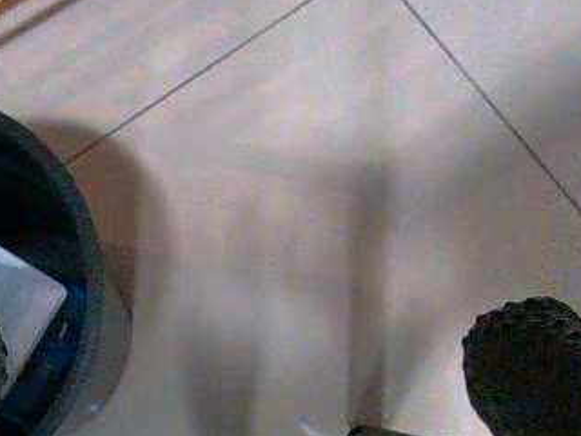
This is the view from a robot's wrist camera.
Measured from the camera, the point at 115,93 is 0.698 m away.
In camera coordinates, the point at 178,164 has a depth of 0.686 m.
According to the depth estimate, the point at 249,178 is 0.681 m from the camera.
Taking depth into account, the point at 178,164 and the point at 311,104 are 0.136 m apart.
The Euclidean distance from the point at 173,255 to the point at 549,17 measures 0.408 m.
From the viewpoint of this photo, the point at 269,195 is 0.678 m away.
